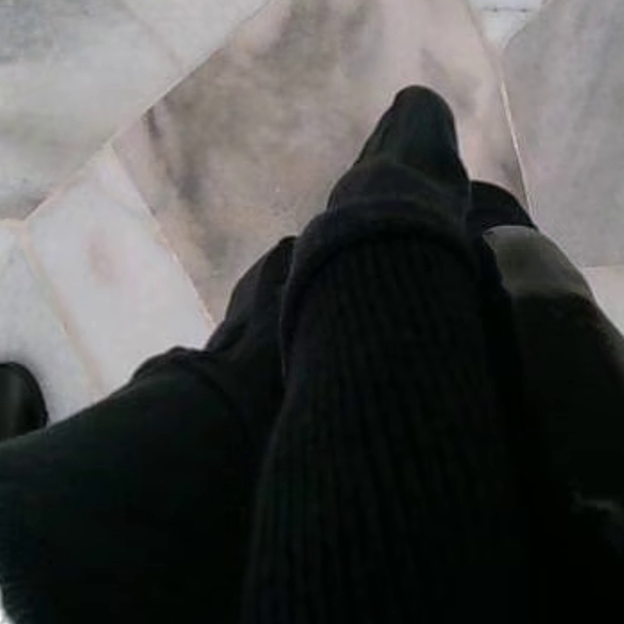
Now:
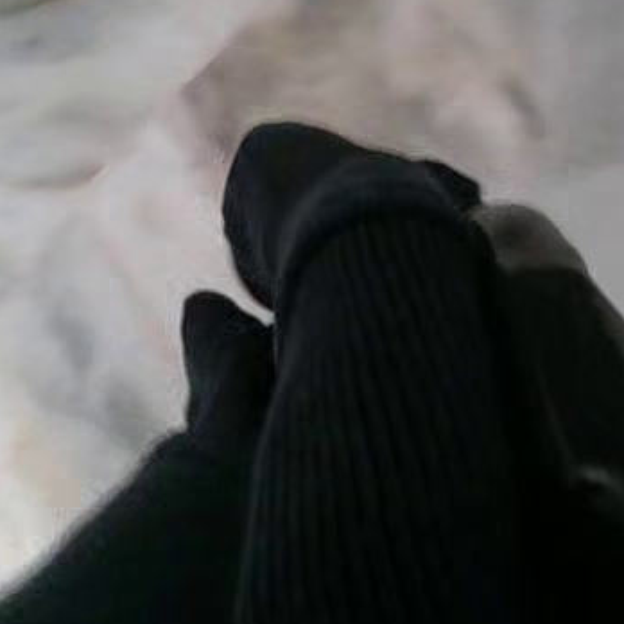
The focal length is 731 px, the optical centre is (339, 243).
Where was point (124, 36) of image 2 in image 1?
[77, 43]
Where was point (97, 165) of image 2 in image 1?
[43, 194]
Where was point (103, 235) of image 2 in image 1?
[48, 277]
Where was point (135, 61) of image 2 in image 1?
[89, 76]
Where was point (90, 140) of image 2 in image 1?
[35, 165]
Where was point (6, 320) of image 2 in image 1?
out of view
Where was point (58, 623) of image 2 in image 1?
on the gripper
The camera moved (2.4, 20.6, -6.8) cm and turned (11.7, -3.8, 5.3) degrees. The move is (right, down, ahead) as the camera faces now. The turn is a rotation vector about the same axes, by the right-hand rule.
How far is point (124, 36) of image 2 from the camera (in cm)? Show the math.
Match in image 1: (77, 43)
Lens distortion: small
Without the rotation = (77, 43) rotated by (-11.7, 3.8, -5.3) degrees = (128, 221)
Disparity in y = 221 − 36 = 185 px
Pixels from centre = 221 − 243 = -22 px
Depth = (focal length × move down − pixels from centre × move ahead) ÷ disparity = (731 × 20.6 − (-22) × (-6.8)) ÷ 185 = (15058.6 − 149.6) ÷ 185 = 14909 ÷ 185 = 80.6 cm
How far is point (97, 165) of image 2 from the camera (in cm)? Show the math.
Match in image 1: (43, 194)
Lens distortion: small
Without the rotation = (43, 194) rotated by (-11.7, 3.8, -5.3) degrees = (99, 368)
Disparity in y = 368 − 165 = 203 px
Pixels from centre = 368 − 243 = 125 px
Depth = (focal length × move down − pixels from centre × move ahead) ÷ disparity = (731 × 20.6 − 125 × (-6.8)) ÷ 203 = (15058.6 − (-850)) ÷ 203 = 15908.6 ÷ 203 = 78.4 cm
